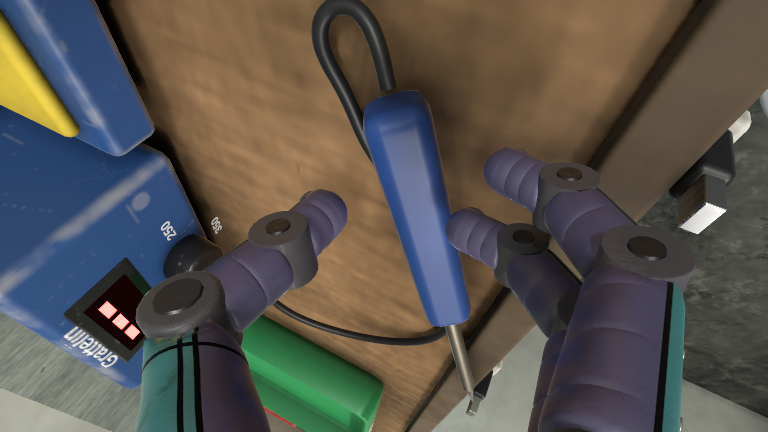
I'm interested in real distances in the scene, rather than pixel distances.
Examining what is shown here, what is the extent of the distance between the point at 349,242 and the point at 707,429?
2.750 metres

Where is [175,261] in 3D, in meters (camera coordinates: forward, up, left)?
(0.187, -0.021, 0.098)

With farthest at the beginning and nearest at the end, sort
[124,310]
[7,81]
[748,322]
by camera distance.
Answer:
[748,322], [124,310], [7,81]

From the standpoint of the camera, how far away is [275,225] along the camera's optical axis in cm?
8.1

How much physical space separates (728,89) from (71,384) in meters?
0.833

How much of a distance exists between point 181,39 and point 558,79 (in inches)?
4.55

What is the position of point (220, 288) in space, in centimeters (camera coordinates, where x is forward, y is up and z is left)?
(6.7, -1.2, 2.7)

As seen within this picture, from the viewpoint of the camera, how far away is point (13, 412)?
0.619 meters

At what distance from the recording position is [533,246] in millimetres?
81

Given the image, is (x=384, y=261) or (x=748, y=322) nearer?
(x=384, y=261)

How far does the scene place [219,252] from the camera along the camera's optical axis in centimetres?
20.0

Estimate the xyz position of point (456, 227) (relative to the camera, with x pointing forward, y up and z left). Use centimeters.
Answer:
(9.2, -0.3, -1.7)

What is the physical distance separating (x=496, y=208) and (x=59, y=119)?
144mm

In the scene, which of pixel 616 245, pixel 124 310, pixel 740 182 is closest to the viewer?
pixel 616 245

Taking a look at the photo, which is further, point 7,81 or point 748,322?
point 748,322

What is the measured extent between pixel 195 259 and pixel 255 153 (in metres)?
0.067

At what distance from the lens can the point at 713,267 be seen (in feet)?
5.304

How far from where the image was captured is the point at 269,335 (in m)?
0.298

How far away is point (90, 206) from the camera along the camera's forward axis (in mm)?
146

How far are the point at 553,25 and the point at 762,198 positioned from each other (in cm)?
177.8

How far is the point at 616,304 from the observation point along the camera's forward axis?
48 mm

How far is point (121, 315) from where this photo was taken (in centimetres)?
17.7
